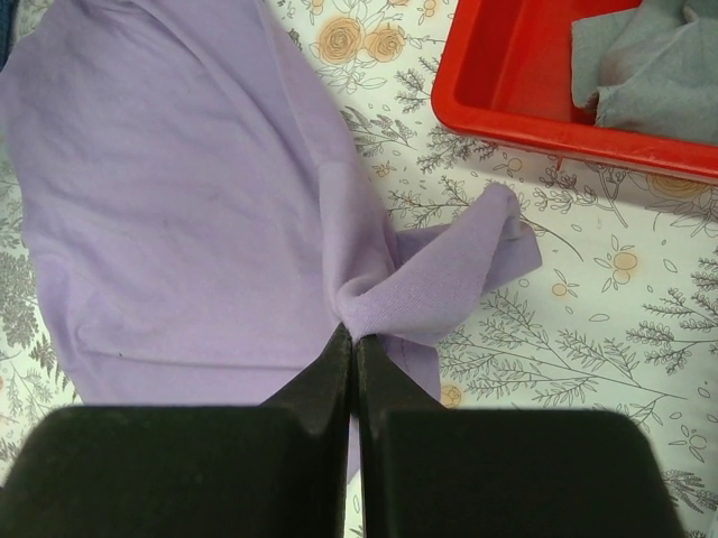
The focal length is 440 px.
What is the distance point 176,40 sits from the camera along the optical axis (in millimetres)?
416

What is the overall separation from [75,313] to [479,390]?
1.310ft

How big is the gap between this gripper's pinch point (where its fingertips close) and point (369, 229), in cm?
8.0

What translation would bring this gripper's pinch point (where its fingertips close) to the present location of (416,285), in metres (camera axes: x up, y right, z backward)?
(0.015, 0.021, -0.001)

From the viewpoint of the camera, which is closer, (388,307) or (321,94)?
(388,307)

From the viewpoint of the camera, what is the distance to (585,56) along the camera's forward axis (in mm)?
275

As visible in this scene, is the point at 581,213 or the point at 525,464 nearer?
the point at 525,464

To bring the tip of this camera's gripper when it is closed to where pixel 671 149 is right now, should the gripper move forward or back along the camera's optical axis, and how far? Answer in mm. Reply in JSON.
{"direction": "forward", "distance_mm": 54}

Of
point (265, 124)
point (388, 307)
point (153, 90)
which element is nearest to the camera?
point (388, 307)

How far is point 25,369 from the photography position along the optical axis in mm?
474

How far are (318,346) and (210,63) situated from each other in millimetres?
269

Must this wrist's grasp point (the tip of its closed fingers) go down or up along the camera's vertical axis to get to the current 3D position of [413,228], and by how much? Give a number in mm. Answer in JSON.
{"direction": "up", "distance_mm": 53}

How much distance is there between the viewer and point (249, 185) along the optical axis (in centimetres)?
37.9

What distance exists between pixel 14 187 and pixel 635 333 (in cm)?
62.3

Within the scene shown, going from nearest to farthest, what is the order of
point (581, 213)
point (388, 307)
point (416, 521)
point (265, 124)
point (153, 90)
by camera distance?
point (416, 521) < point (388, 307) < point (581, 213) < point (265, 124) < point (153, 90)

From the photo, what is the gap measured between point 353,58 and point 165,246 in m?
0.235

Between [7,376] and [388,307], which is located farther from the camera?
[7,376]

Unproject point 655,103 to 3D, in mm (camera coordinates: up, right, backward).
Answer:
(83, 143, -211)

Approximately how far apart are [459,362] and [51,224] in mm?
441

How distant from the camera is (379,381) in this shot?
9.3 cm

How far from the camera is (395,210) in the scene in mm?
332

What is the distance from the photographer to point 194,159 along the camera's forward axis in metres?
0.402

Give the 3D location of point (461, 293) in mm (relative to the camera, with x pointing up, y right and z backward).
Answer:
(-7, 36, -157)

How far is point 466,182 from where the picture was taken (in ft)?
1.027

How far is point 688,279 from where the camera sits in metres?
0.262

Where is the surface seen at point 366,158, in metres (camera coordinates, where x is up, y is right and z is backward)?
(0.090, 0.005, -0.342)

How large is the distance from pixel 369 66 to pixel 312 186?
4.09 inches
